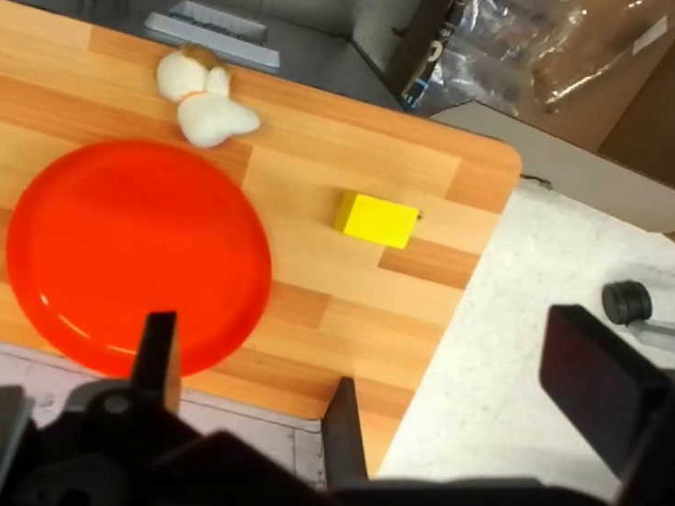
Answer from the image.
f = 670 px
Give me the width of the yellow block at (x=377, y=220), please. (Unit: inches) roughly 1.2 inches
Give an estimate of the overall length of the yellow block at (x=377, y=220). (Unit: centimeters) roughly 5.1 centimeters
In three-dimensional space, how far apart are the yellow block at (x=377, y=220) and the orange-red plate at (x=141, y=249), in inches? roughly 6.6 inches
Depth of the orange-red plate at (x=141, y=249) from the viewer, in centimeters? roughly 47.9 centimeters
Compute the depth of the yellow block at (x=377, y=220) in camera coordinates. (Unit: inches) roughly 17.3 inches
